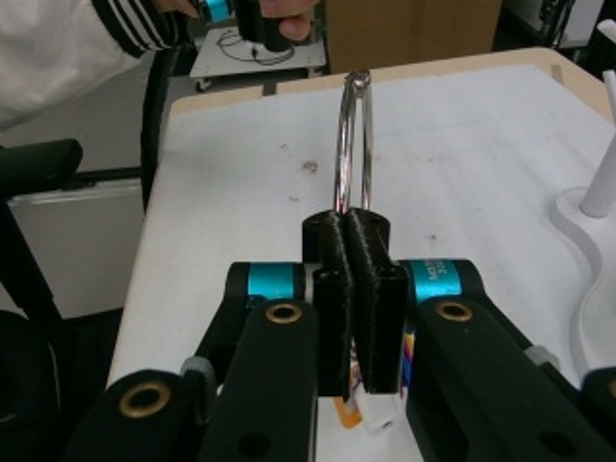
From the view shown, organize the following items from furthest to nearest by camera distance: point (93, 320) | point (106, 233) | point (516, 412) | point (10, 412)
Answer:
point (106, 233) > point (93, 320) > point (10, 412) > point (516, 412)

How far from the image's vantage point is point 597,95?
1.789ft

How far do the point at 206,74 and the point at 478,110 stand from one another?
2086 millimetres

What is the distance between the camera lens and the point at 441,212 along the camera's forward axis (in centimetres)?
38.6

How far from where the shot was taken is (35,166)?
0.50 meters

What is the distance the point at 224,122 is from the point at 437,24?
5.771 ft

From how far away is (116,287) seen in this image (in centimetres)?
136.2

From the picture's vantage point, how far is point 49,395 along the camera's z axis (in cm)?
38.3

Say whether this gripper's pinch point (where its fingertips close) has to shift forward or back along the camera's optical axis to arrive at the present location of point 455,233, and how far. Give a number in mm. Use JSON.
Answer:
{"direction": "forward", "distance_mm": 252}

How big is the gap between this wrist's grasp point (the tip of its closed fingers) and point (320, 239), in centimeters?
0.6

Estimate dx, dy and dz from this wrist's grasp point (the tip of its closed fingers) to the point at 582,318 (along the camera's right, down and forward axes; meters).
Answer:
(0.175, 0.052, 0.167)

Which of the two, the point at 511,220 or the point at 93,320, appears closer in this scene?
the point at 511,220

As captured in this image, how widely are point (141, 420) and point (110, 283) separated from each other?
148.2cm

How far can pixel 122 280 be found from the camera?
1383 millimetres

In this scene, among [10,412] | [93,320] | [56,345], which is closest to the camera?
[10,412]

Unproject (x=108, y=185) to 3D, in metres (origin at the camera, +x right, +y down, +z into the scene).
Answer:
(-0.867, -0.197, 1.795)

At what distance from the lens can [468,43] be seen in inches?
78.51

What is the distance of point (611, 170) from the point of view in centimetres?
32.0

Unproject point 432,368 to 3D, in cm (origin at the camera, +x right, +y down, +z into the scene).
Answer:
(1.9, 2.1, 6.5)

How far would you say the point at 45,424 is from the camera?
36.1cm

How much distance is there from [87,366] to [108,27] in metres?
0.36

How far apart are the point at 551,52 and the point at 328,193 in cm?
49.5

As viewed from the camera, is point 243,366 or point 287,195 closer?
point 243,366

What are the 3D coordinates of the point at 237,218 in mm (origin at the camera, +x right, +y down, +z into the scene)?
(-68, -12, 404)

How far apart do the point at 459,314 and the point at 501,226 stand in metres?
0.33

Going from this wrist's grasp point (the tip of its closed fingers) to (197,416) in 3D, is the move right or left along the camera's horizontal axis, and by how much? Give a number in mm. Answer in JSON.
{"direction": "left", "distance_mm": 22}
